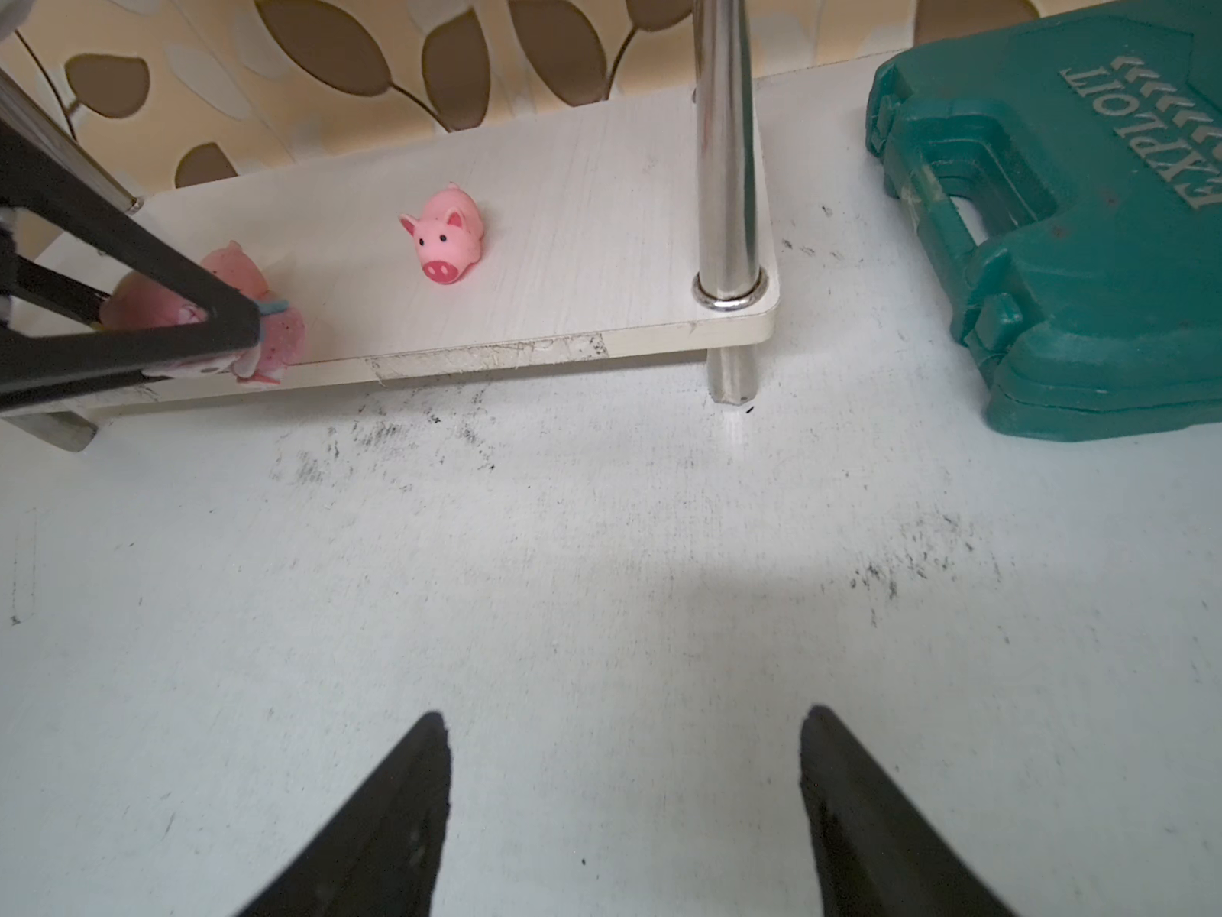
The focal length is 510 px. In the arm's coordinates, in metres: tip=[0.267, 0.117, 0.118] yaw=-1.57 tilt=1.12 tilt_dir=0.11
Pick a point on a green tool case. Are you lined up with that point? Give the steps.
Green tool case: at (1129, 128)
Spot straight below the gripper: (685, 802)
Offset right in the picture: about 0.221 m
Offset up in the picture: about 0.228 m
Picture right, in the arm's axes = (cos(yaw), sin(yaw)) = (cos(-1.57), sin(-1.57)) = (0.001, -1.000)
Picture up, in the arm's axes = (-sin(yaw), cos(yaw)) = (1.000, 0.001)
Move = offset right * picture right + offset up * picture up = 0.221 * (0.001, -1.000) + 0.228 * (1.000, 0.001) = (0.228, -0.221) m
New position = tip + move = (0.267, 0.117) + (0.228, -0.221) = (0.495, -0.104) m
Distance to move = sqrt(0.228^2 + (-0.221)^2) = 0.318 m
Lined up (within 0.02 m)? 0.318 >= 0.02, so no
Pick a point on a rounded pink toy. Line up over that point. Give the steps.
Rounded pink toy: at (446, 231)
Spot straight below the gripper: (685, 802)
Offset right in the picture: about -0.091 m
Offset up in the picture: about 0.216 m
Picture right, in the arm's axes = (cos(yaw), sin(yaw)) = (cos(-1.57), sin(-1.57)) = (0.001, -1.000)
Picture up, in the arm's axes = (-sin(yaw), cos(yaw)) = (1.000, 0.001)
Move = offset right * picture right + offset up * picture up = -0.091 * (0.001, -1.000) + 0.216 * (1.000, 0.001) = (0.216, 0.091) m
New position = tip + move = (0.267, 0.117) + (0.216, 0.091) = (0.483, 0.208) m
Distance to move = sqrt(0.216^2 + 0.091^2) = 0.234 m
Already lined up (within 0.02 m)? 0.234 >= 0.02, so no
